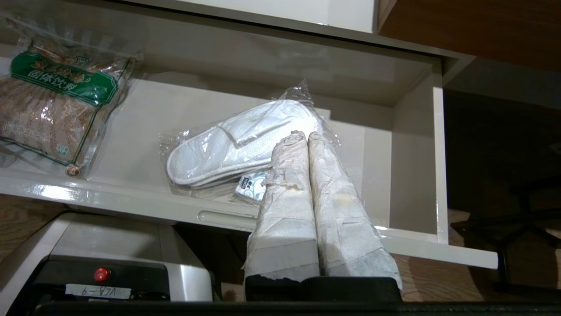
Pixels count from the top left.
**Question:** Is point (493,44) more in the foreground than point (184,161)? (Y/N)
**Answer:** Y

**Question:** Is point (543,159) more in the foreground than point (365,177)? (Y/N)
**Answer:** N

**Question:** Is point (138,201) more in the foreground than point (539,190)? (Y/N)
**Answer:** Y

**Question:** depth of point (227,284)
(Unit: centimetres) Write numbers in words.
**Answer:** eighty-two centimetres

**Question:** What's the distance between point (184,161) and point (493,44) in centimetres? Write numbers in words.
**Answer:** forty-eight centimetres

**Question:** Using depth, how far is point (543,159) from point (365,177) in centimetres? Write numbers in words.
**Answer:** ninety-one centimetres

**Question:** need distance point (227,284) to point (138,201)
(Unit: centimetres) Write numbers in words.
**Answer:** fifty-eight centimetres

